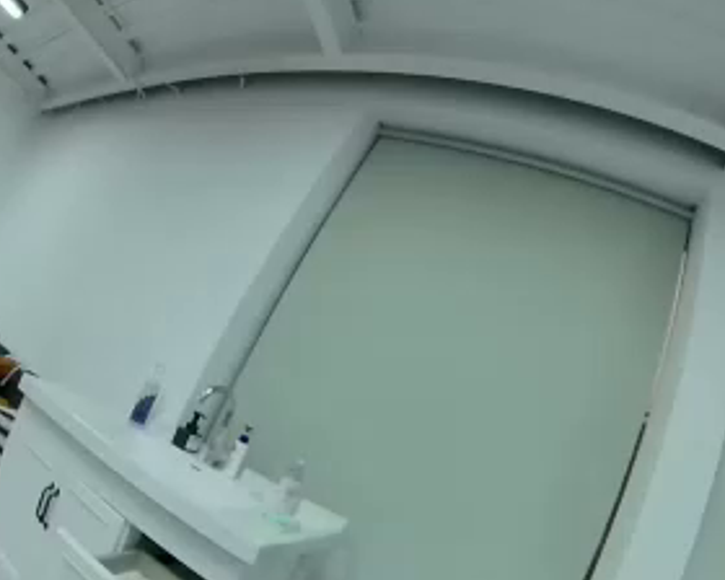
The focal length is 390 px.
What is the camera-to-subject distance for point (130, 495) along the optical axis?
29.04 inches

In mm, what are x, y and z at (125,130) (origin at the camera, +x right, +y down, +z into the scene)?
(-1625, -1180, 2661)

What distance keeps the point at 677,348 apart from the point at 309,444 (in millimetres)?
1353

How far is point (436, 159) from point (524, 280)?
76.7cm

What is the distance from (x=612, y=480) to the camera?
1.011m

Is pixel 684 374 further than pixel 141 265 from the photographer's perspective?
No

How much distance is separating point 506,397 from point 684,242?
1.050 metres

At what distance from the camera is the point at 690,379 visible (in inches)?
37.75

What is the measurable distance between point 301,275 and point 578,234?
1156 mm

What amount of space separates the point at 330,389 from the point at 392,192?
3.076 feet

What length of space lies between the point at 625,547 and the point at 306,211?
1716 millimetres

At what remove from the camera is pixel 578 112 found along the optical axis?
63.39 inches

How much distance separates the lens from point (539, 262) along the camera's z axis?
1471 mm

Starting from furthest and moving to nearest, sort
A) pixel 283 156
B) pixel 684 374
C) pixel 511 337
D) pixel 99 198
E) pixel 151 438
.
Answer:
pixel 99 198, pixel 283 156, pixel 511 337, pixel 151 438, pixel 684 374

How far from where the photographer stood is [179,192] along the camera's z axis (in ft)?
6.618

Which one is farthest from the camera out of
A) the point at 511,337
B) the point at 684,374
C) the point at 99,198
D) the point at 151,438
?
the point at 99,198

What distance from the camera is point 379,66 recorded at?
191.4 centimetres

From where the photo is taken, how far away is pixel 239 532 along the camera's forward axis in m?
0.609

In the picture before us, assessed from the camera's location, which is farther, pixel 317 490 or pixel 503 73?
pixel 503 73

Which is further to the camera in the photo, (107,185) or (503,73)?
(107,185)

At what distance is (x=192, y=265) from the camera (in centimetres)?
170.8

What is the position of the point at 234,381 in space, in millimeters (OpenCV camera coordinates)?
(-529, 353, 1558)

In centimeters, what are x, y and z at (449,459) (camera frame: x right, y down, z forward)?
(28.5, 55.3, 118.7)
